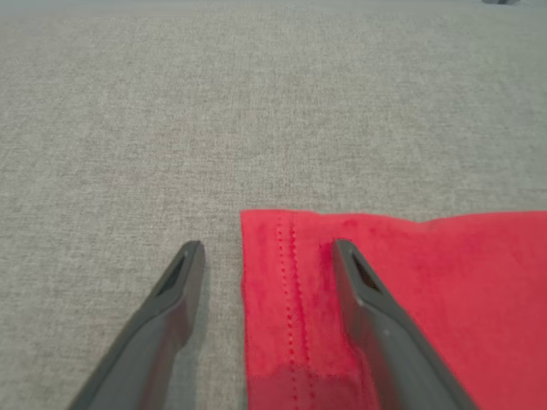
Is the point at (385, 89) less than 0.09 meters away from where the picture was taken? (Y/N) N
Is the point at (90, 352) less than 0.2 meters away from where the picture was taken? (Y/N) Y
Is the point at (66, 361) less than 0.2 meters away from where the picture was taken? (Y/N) Y
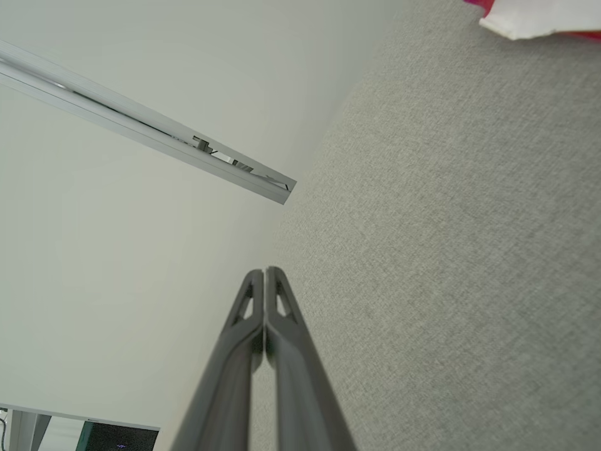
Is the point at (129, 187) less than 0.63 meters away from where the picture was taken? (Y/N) Y
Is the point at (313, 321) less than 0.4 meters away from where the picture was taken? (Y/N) Y
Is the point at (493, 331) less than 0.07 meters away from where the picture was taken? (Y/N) N
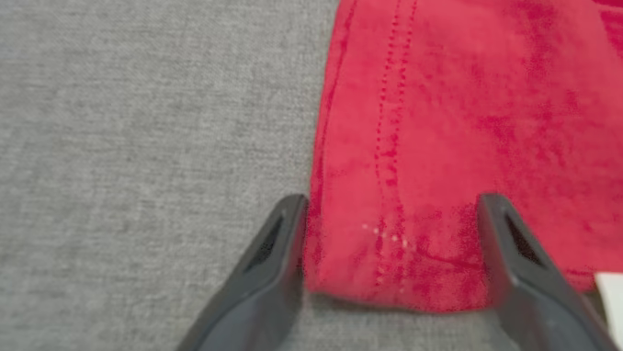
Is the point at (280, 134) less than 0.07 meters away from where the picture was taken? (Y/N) N
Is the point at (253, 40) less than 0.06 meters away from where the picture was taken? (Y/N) N
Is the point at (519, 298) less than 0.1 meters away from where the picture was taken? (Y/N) Y
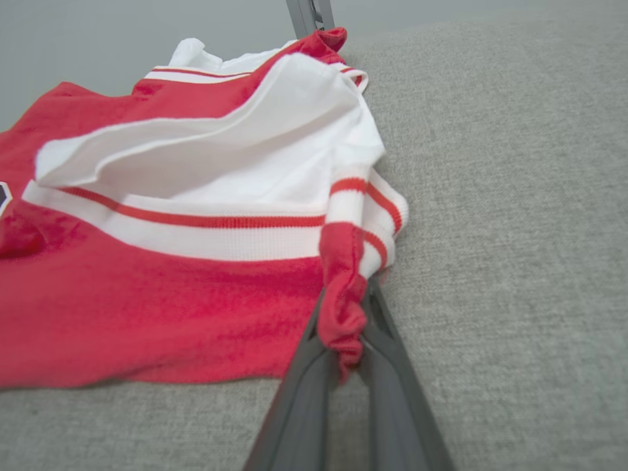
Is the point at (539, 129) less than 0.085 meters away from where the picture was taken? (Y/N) N
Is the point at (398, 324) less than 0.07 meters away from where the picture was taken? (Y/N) N
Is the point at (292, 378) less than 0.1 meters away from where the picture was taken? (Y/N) Y
